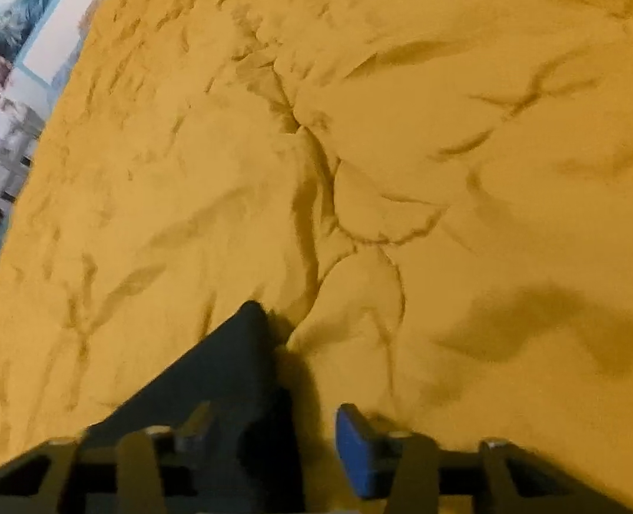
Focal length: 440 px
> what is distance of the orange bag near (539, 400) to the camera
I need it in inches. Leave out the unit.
Orange bag not found.
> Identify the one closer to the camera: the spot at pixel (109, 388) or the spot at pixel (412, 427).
spot at pixel (412, 427)
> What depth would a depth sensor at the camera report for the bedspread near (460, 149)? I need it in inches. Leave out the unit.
7.2
